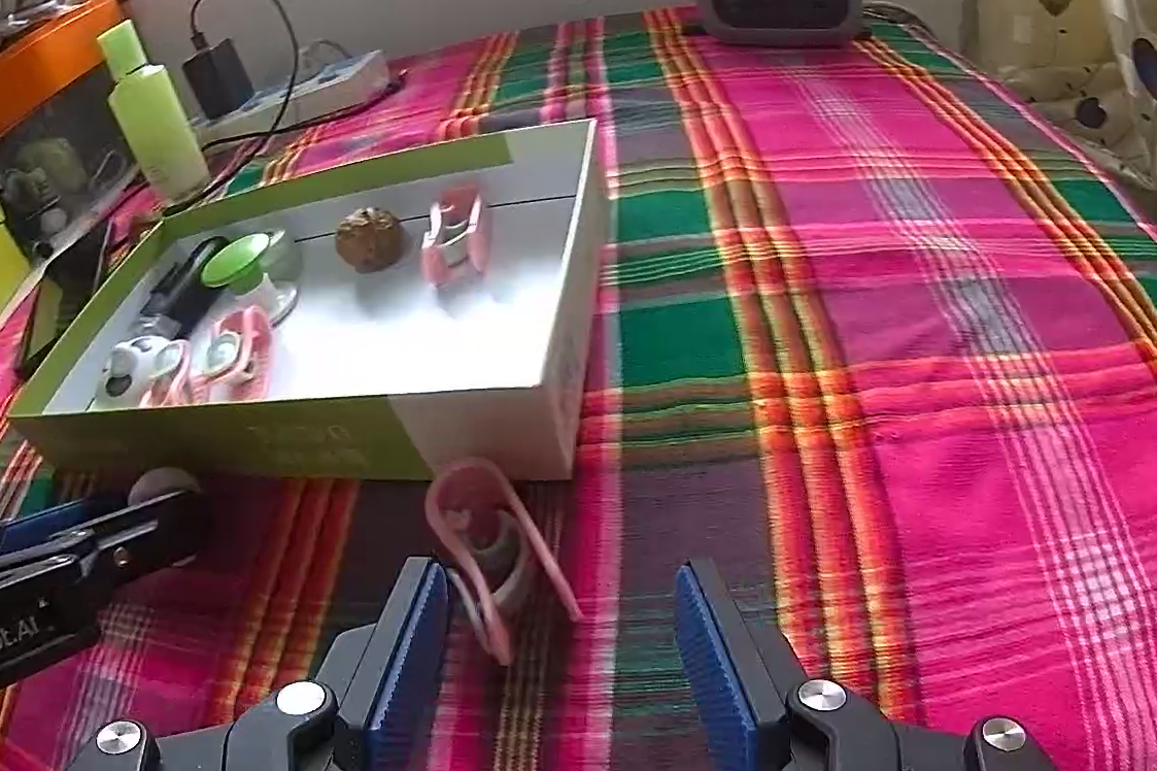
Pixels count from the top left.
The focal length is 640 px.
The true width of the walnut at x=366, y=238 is 28 mm.
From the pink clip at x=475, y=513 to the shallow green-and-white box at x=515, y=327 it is 78 mm.
